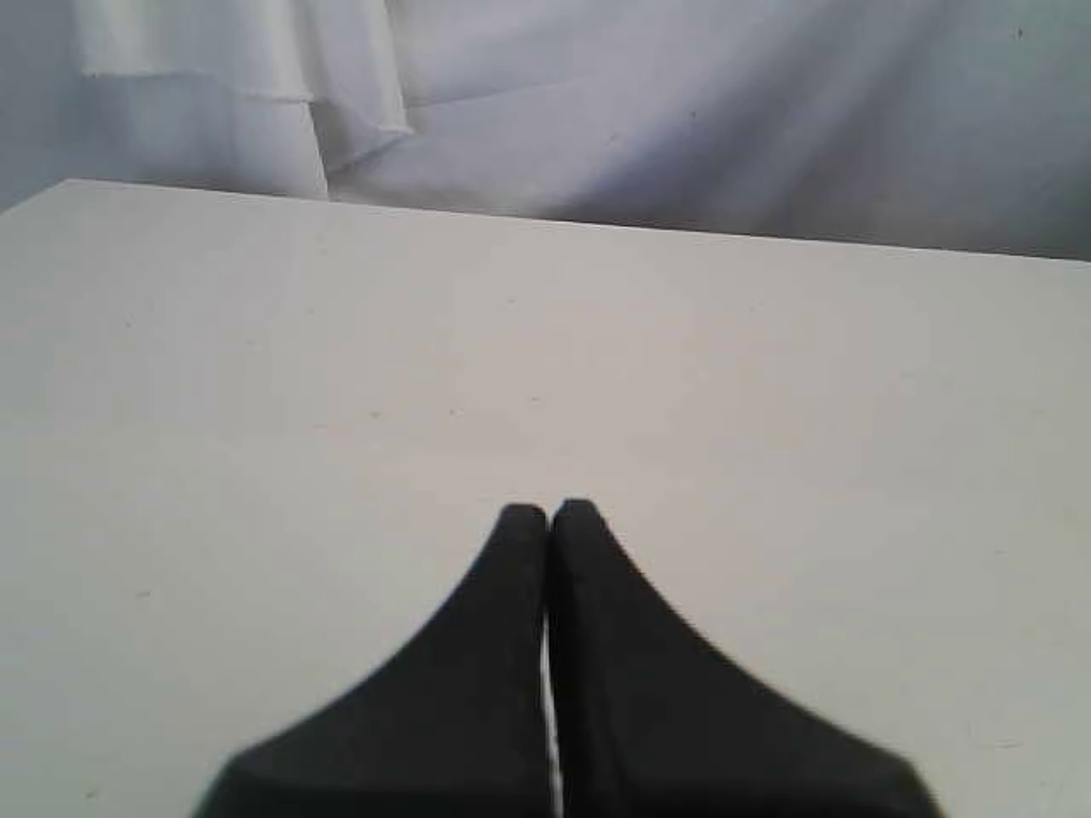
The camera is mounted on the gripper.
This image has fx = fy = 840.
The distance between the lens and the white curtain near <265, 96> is 804 mm.
